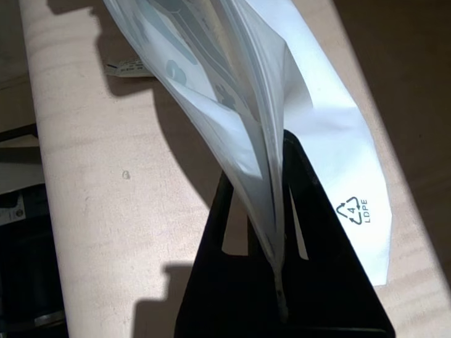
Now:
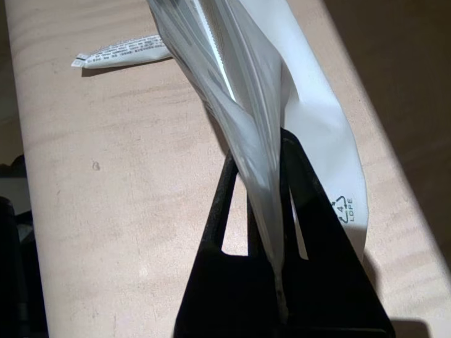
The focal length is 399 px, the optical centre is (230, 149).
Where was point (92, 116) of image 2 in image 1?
[122, 124]
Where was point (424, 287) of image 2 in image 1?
[428, 300]
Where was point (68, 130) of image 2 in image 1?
[96, 136]
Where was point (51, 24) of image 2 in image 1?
[76, 26]
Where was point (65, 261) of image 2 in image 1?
[93, 267]
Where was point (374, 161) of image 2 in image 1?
[388, 186]
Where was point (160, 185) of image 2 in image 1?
[191, 198]
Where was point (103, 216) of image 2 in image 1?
[134, 224]
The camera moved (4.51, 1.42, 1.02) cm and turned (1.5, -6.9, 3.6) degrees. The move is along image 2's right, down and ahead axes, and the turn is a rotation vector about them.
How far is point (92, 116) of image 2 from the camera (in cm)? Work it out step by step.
Same point in image 1: (122, 124)
Lens distortion: small
Without the rotation = (122, 124) rotated by (-1.5, 6.9, -3.6) degrees = (171, 140)
Parallax in x = 171 - 92 = 79 px
Pixels from centre = 171 - 230 = -59 px
Depth = (focal length · move right - pixels from centre · move ahead) / parallax = (399 · 4.51 - (-59) · 1.02) / 79 = (1799.49 - (-60.18)) / 79 = 1859.67 / 79 = 23.5 cm
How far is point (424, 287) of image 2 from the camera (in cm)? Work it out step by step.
Same point in image 1: (428, 300)
Lens distortion: small
Without the rotation = (428, 300) rotated by (-1.5, 6.9, -3.6) degrees = (505, 308)
Parallax in x = 505 - 424 = 81 px
Pixels from centre = 505 - 230 = 275 px
Depth = (focal length · move right - pixels from centre · move ahead) / parallax = (399 · 4.51 - 275 · 1.02) / 81 = (1799.49 - 280.5) / 81 = 1518.99 / 81 = 18.8 cm
